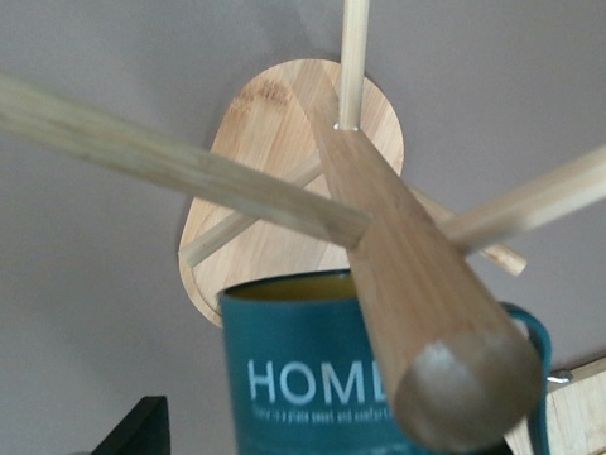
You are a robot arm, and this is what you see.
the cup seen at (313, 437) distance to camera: 5 inches
